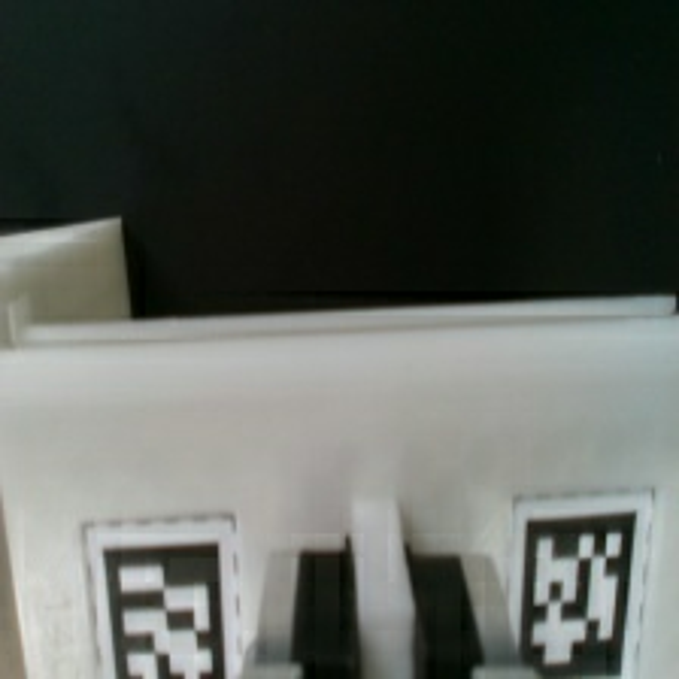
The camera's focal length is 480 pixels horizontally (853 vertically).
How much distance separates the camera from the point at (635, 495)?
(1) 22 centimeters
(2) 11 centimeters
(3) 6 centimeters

(2) 11 centimeters

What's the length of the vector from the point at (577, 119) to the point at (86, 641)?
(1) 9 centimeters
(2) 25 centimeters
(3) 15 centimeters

(3) 15 centimeters

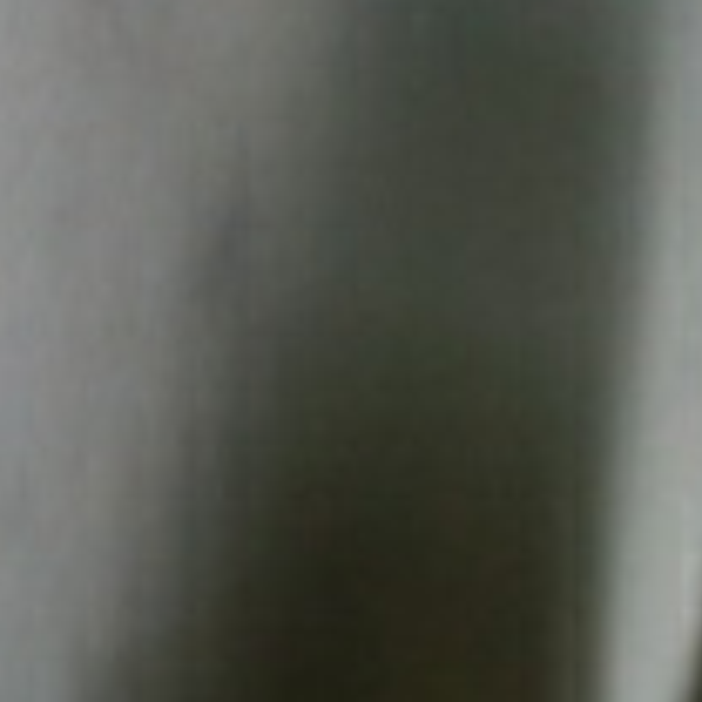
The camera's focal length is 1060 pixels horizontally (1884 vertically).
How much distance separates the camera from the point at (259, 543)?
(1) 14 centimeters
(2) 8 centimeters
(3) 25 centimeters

(1) 14 centimeters

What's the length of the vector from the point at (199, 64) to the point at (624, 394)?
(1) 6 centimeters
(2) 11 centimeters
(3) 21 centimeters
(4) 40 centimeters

(1) 6 centimeters

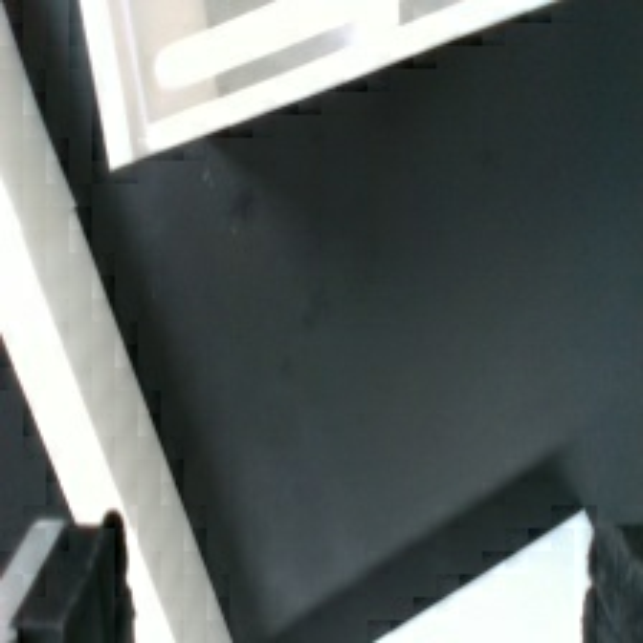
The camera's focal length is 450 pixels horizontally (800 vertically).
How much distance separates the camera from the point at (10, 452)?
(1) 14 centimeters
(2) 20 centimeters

(2) 20 centimeters

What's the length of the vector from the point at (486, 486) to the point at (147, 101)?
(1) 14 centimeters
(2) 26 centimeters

(1) 14 centimeters

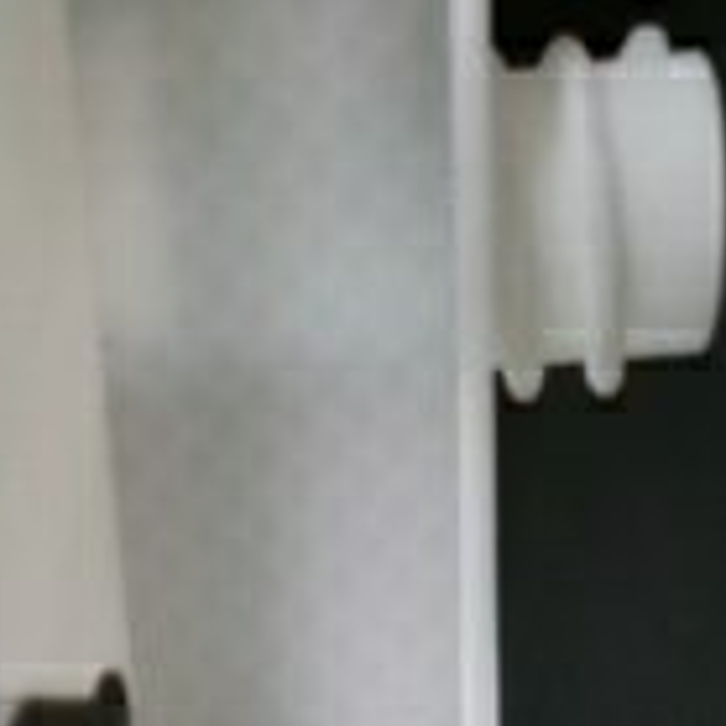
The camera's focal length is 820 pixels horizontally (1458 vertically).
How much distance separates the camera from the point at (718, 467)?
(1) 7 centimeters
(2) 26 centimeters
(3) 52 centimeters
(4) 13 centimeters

(4) 13 centimeters

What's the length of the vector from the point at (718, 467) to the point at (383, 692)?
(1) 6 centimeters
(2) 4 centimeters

(1) 6 centimeters

